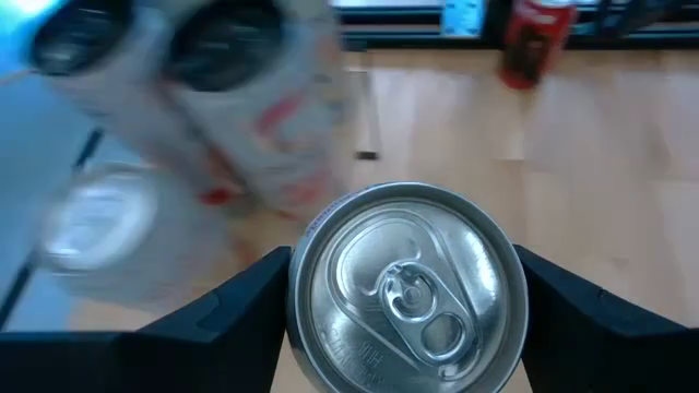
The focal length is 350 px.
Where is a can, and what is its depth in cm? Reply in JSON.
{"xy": [409, 309], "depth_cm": 8.4}
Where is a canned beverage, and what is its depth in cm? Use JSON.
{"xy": [95, 50], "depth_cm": 14.9}
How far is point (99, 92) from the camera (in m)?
0.150
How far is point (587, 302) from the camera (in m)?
0.068
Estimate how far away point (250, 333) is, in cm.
7.2
